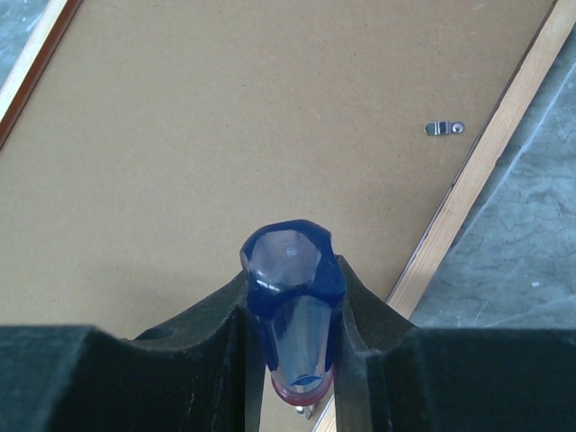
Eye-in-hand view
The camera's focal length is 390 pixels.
From where the picture was taken, the surface at 418,50 is about 23.6 cm away.
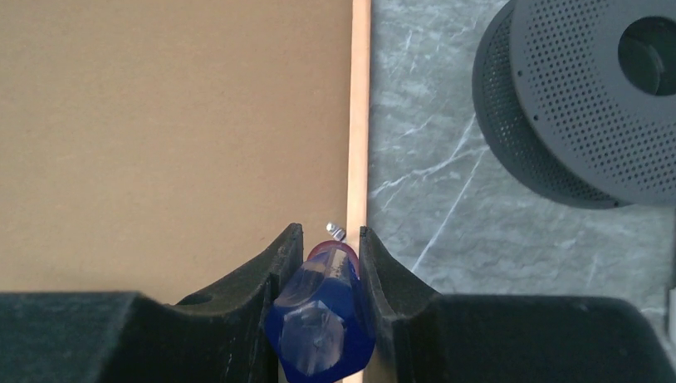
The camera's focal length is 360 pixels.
From where the picture was taken, the surface at 374,42 is about 29.4 cm away.
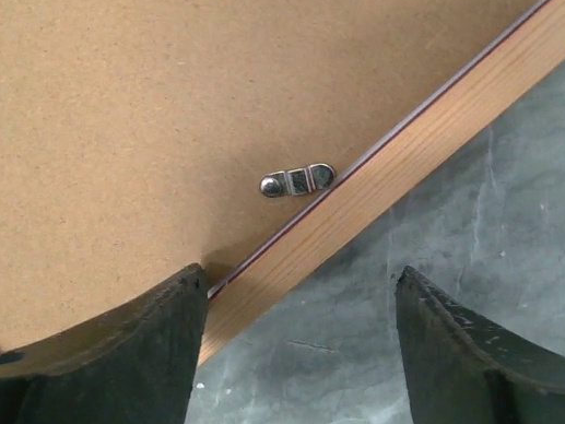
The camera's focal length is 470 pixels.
From where the picture was taken, the surface at 262,35 is about 13.5 cm away.
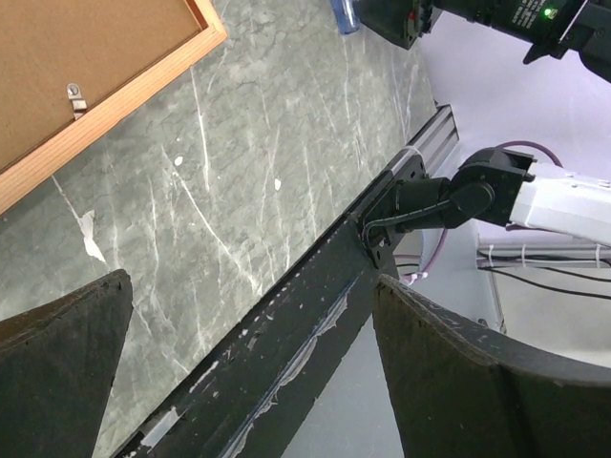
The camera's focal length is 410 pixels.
From where the picture was taken, the surface at 409,126 is about 60.6 cm away.
